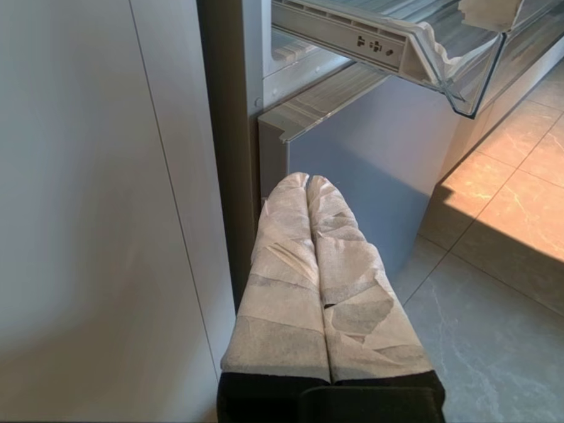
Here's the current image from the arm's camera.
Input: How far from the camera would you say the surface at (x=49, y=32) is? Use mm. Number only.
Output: 276
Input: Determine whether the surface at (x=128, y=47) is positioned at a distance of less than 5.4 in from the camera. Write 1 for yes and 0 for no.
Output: 0
